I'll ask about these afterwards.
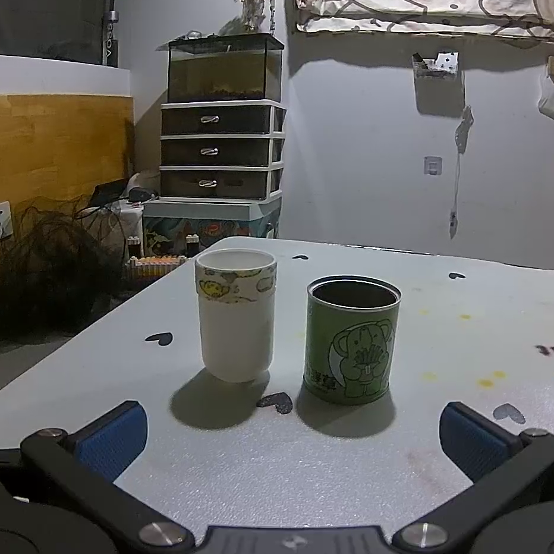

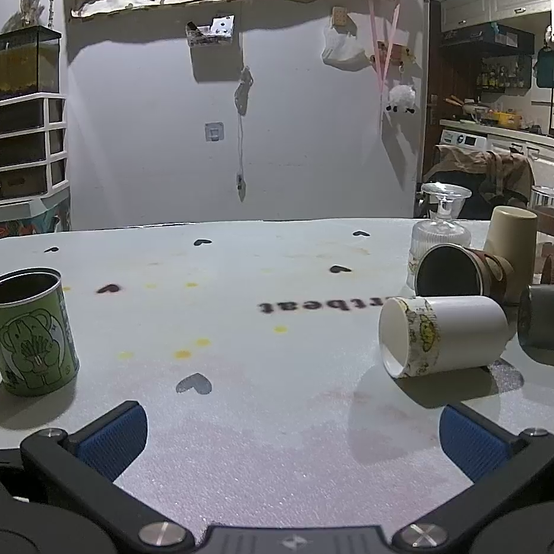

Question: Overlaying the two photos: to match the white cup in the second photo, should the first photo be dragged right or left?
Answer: right

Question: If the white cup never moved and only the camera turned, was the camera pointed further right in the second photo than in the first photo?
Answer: no

